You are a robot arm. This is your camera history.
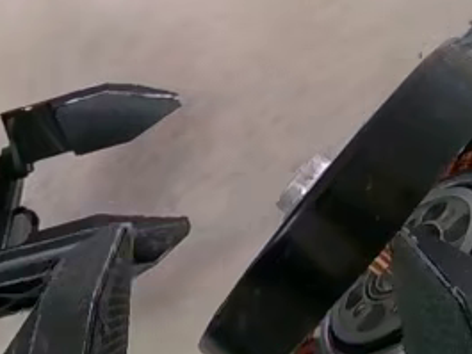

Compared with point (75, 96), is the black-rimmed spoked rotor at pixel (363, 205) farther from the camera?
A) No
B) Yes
A
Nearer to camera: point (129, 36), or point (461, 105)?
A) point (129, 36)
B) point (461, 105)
B
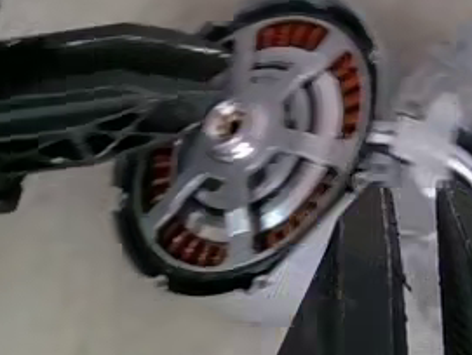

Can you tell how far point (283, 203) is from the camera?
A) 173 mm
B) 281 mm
A
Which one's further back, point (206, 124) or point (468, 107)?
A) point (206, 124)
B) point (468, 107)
A
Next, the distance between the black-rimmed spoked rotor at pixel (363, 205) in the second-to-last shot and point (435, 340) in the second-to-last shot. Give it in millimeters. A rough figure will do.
22 mm.
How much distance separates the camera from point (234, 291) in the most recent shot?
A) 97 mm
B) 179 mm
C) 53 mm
B
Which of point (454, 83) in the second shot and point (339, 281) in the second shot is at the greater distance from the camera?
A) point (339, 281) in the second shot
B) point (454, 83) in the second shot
B
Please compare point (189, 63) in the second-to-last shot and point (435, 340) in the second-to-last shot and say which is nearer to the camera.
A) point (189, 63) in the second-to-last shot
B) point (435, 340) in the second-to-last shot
B
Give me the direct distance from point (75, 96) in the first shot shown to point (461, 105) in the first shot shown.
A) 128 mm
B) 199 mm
B
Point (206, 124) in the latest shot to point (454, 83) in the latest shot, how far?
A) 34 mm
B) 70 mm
B
